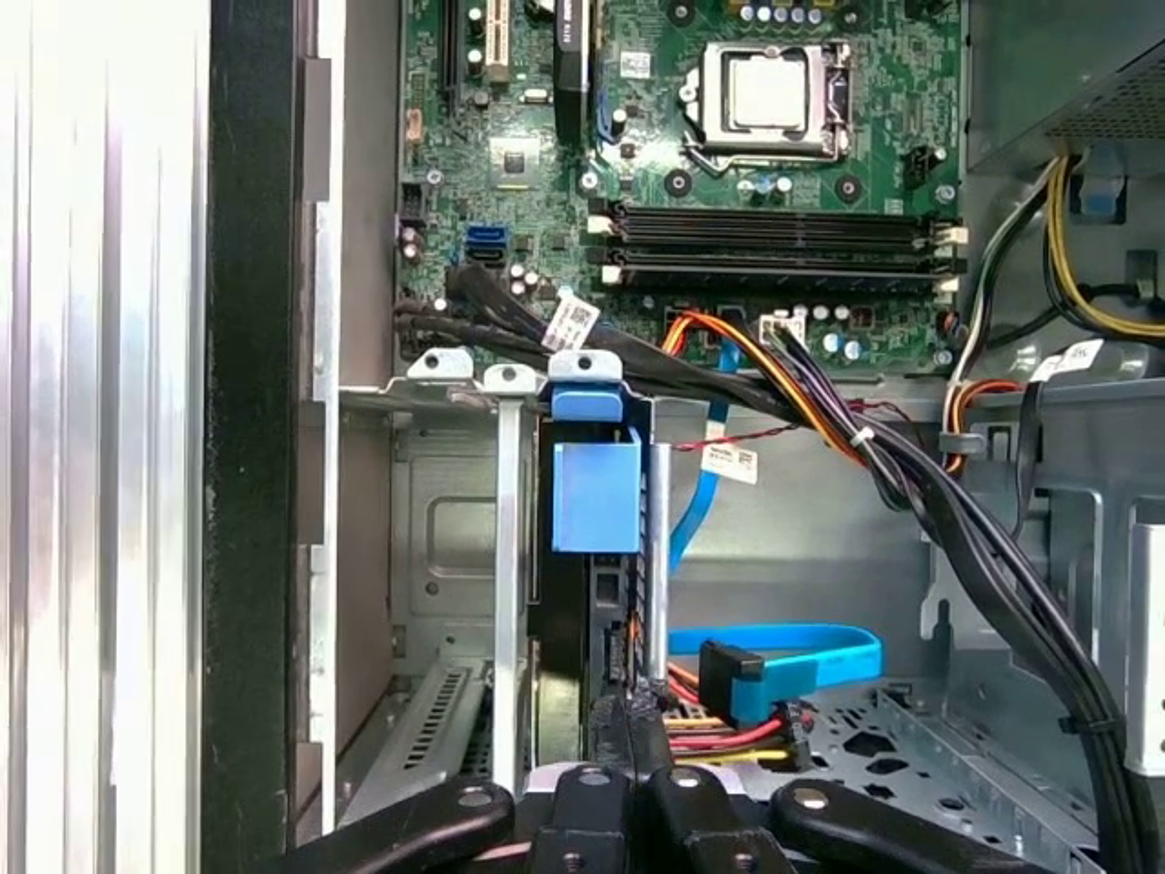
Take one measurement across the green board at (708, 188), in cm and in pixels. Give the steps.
Physical size ≈ 22.9 cm
Opposite edges: (426, 188), (956, 188)
Size in the image = 956 − 426 = 530 px
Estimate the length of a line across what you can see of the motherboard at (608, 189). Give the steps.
Physical size ≈ 23.9 cm
Opposite edges: (401, 189), (958, 189)
Size in the image = 958 − 401 = 557 px
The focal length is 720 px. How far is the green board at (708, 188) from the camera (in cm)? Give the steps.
Distance = focal length × physical size / size in the image = 720 × 22.9 / 530 = 31.1 cm
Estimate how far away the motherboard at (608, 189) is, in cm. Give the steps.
Distance = focal length × physical size / size in the image = 720 × 23.9 / 557 = 30.9 cm
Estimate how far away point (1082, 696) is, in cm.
20.2
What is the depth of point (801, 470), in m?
0.332
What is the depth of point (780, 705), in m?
0.177
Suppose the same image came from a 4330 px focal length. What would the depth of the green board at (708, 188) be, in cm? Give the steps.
Distance = focal length × physical size / size in the image = 4330 × 22.9 / 530 = 187.1 cm
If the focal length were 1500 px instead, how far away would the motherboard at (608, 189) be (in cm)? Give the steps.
Distance = focal length × physical size / size in the image = 1500 × 23.9 / 557 = 64.4 cm
